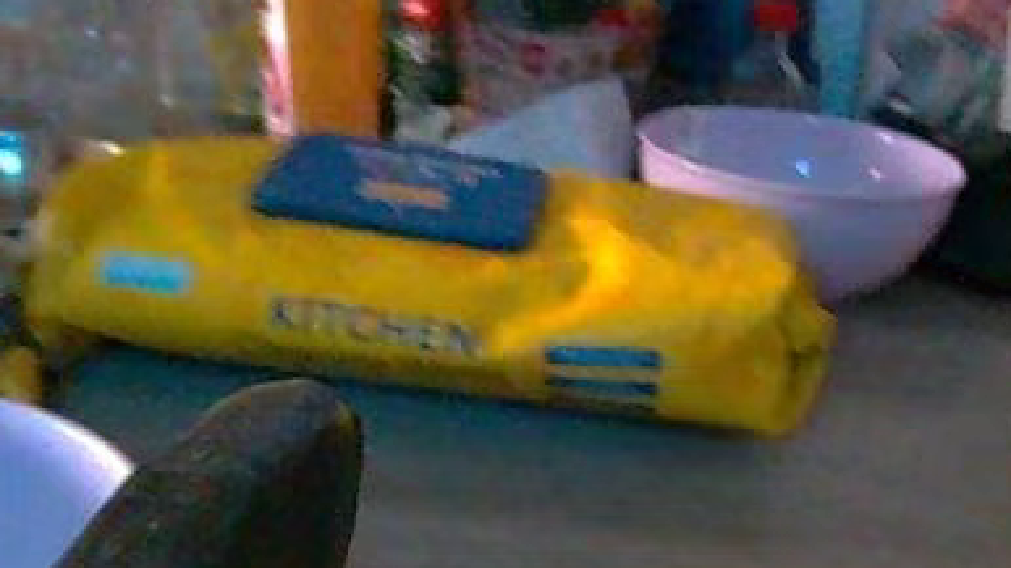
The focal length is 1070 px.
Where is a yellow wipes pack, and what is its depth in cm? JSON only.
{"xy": [433, 281], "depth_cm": 31.5}
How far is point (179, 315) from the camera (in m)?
0.31
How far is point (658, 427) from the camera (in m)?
0.35
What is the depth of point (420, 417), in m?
0.34
